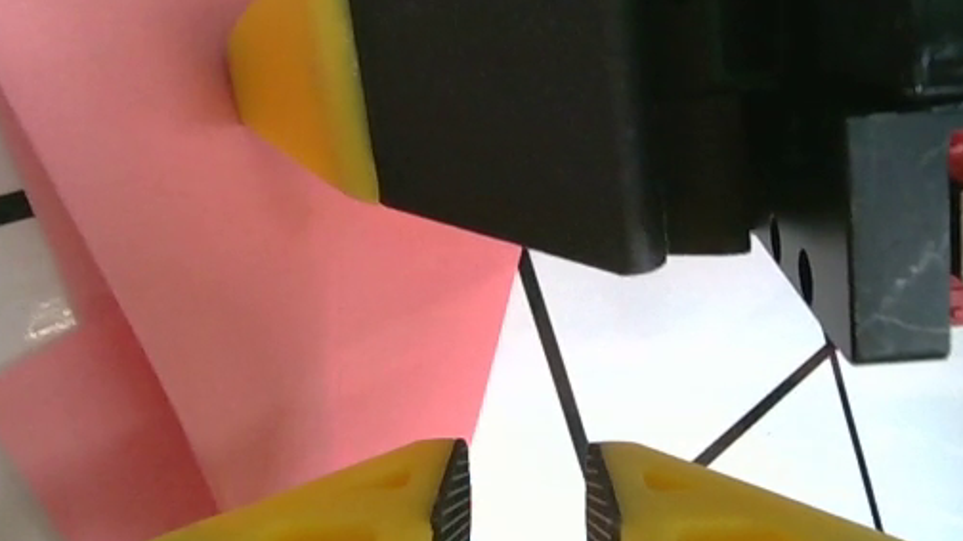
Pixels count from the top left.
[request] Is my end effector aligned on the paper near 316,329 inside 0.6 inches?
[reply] No
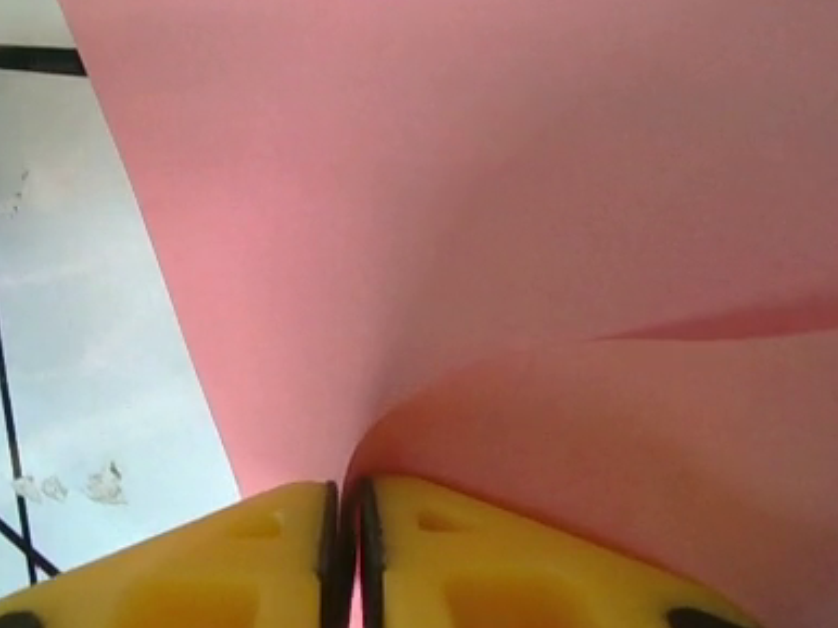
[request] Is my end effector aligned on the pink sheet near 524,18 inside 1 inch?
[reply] No
